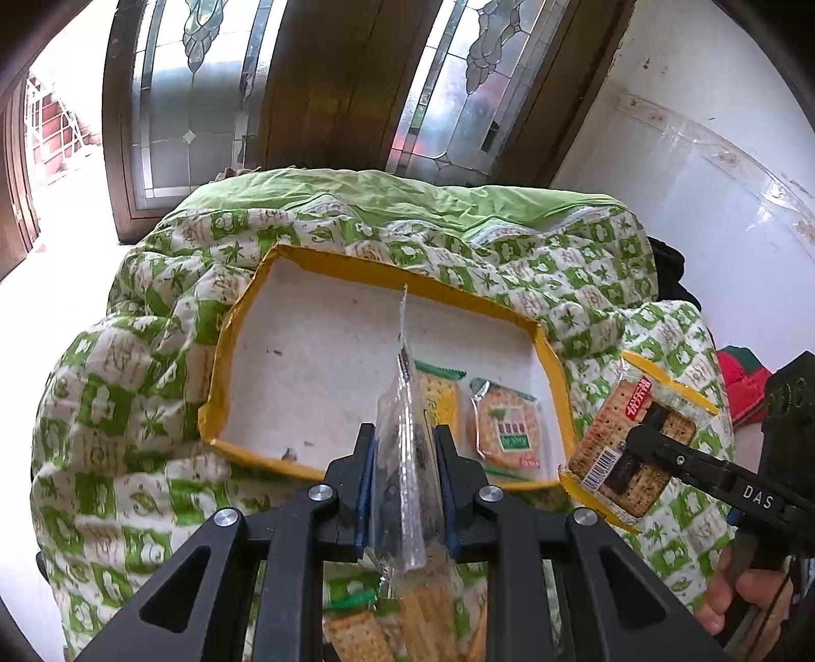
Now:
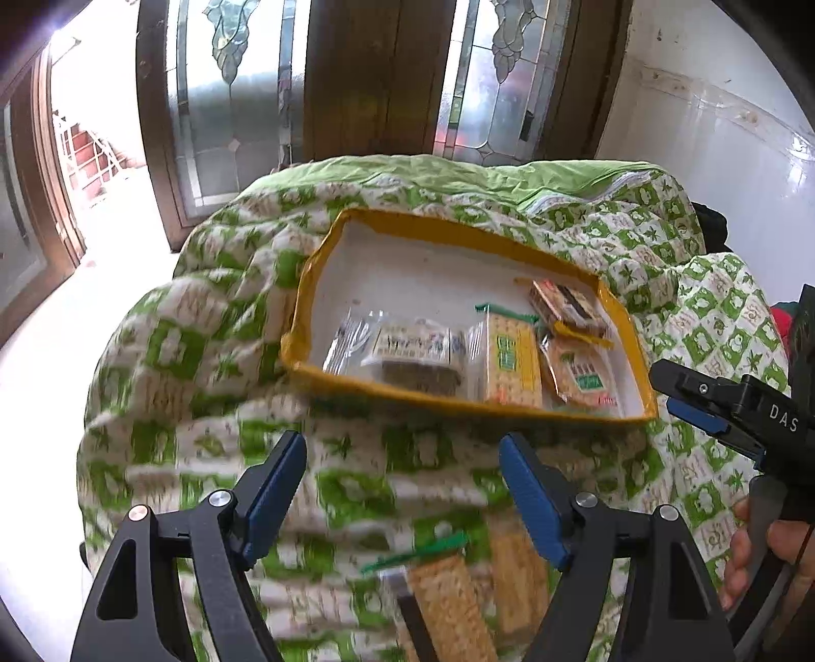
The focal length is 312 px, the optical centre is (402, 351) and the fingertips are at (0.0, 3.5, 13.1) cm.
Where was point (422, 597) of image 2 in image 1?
[338, 645]
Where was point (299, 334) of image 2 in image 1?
[216, 400]
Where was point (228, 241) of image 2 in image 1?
[156, 277]
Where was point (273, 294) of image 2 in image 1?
[192, 351]
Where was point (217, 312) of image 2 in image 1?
[141, 367]
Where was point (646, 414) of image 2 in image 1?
[568, 471]
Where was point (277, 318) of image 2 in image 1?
[197, 376]
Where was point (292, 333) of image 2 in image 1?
[209, 402]
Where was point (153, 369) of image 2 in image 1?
[86, 427]
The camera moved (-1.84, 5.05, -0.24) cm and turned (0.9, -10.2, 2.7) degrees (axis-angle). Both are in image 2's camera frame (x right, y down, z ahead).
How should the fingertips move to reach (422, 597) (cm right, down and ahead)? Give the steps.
Match in image 1: (338, 645)
Lens distortion: too large to triangulate
Depth by eye ≈ 12.5 cm
Right of the camera ≈ 1.0 cm
Down from the camera ≈ 12.8 cm
Offset = (right, down, depth) - fingertips = (1.0, 12.8, 12.5) - (0.0, 3.5, 13.1) = (1.0, 9.3, -0.6) cm
Would closing now pinch that exact spot? no
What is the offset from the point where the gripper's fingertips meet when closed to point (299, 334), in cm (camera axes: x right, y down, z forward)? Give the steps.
Match in image 1: (216, 400)
Lens distortion: too large to triangulate
Depth by eye ≈ 18.5 cm
Right of the camera ≈ -6.4 cm
Down from the camera ≈ -1.1 cm
Offset = (right, down, depth) - fingertips = (-6.4, -1.1, 18.5) - (0.0, 3.5, 13.1) = (-6.4, -4.6, 5.4) cm
Would closing now pinch that exact spot? no
